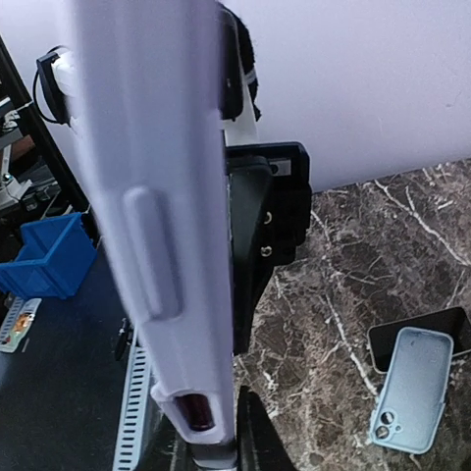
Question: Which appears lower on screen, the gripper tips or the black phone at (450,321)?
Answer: the gripper tips

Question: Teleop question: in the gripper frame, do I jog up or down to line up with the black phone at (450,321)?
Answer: down

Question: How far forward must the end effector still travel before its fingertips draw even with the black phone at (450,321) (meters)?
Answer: 0.214 m

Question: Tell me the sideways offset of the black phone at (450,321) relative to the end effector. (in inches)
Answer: right 12.2 in

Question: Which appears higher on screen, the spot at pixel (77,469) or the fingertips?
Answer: the fingertips

